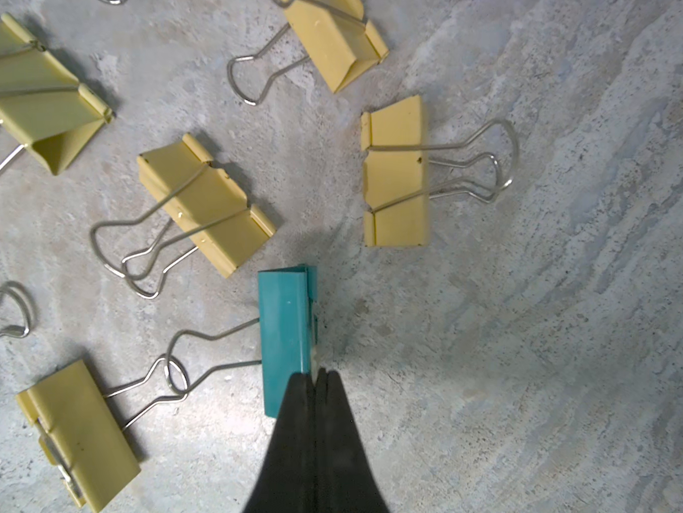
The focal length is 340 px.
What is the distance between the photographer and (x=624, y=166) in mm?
165

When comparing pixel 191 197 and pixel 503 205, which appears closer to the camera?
pixel 191 197

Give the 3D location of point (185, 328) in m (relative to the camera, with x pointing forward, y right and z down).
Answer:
(0.137, -0.066, 0.028)

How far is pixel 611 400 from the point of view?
0.542 feet

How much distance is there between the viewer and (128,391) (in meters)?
0.13

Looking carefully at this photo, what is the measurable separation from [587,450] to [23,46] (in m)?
0.28

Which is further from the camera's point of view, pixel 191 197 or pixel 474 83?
pixel 474 83

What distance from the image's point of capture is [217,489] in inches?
5.53

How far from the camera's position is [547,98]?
0.523 feet

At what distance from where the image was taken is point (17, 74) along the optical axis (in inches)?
4.49

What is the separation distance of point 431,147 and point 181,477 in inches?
6.62

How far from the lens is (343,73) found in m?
0.13

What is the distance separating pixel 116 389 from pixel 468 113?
0.19 meters

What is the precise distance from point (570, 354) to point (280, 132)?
157 mm

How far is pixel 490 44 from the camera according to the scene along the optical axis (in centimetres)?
15.5

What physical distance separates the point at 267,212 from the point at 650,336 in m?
0.18

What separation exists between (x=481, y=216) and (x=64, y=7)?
19.6cm

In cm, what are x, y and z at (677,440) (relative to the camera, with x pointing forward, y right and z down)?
(16.9, 15.0, 7.7)

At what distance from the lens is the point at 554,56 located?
0.16 m

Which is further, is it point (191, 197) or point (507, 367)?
point (507, 367)

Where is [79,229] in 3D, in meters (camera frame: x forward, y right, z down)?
(0.130, -0.109, -0.011)
